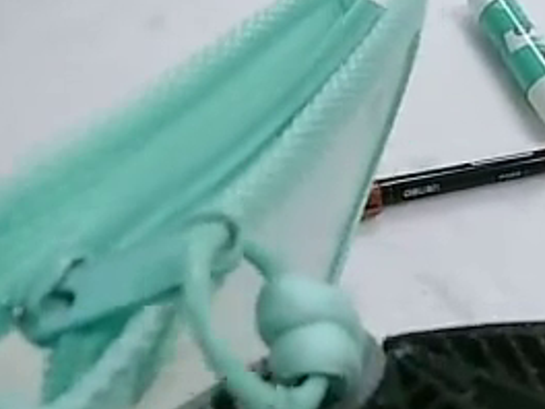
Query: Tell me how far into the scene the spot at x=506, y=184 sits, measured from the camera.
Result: Around 37.3 centimeters
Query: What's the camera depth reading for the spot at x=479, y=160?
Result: Around 37.8 centimeters
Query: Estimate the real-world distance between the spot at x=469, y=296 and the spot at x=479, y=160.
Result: Around 6.2 centimeters
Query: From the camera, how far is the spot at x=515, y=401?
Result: Around 13.3 centimeters
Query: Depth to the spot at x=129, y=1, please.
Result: Around 44.0 centimeters
